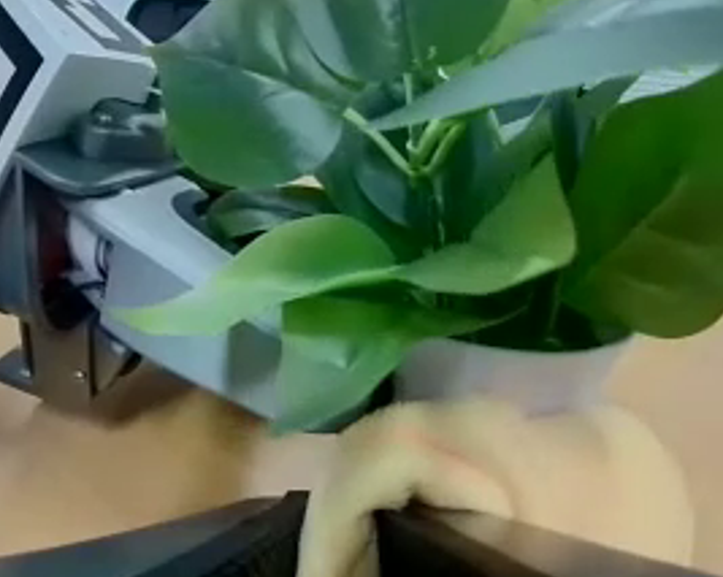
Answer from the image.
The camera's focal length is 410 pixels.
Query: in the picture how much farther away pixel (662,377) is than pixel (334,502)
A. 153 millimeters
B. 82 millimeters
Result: A
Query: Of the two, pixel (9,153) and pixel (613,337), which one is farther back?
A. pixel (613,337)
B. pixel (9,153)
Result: A
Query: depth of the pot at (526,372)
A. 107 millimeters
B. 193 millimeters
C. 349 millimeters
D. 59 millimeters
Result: A
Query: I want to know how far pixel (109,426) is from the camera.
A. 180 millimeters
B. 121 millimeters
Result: A
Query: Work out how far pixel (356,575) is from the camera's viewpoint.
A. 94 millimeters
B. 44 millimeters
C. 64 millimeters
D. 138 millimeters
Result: A
